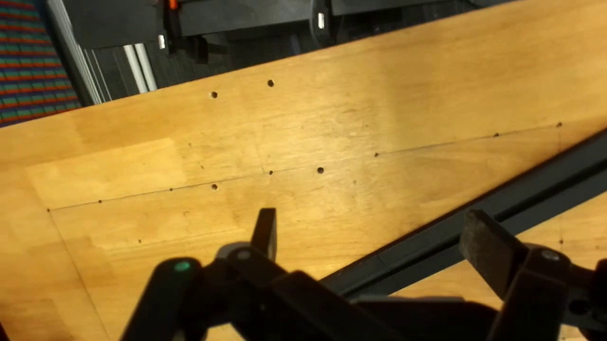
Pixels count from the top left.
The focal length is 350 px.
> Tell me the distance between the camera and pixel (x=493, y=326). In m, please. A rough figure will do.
0.08
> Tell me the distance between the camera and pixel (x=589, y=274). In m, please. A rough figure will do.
0.11
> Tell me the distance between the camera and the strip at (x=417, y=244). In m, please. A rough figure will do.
0.48
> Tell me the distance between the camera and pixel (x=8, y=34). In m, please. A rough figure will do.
1.15
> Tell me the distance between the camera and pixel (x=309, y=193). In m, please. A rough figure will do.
0.49
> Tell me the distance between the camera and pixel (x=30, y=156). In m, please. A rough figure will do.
0.55
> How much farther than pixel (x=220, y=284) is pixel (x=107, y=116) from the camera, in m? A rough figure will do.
0.40
